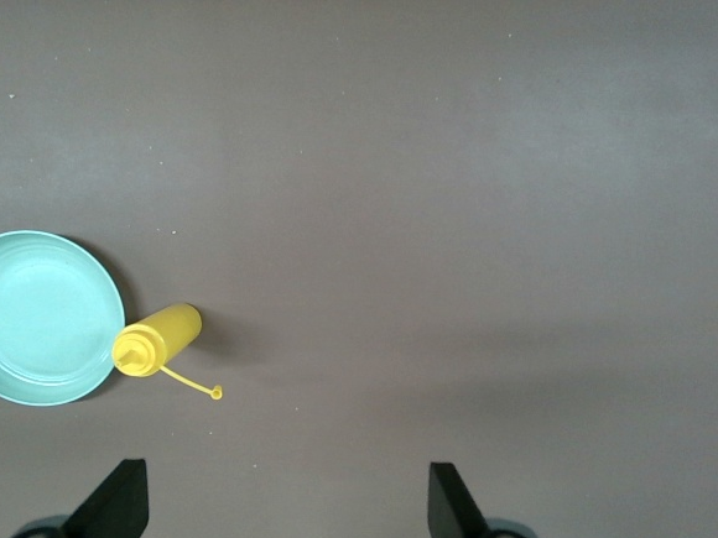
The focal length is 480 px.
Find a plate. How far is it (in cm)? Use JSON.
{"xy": [31, 308], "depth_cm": 54.4}
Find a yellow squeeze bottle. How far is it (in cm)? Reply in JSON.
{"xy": [144, 346], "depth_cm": 40.4}
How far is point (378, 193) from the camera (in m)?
0.54
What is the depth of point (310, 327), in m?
0.56
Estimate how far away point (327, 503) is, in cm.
59.4
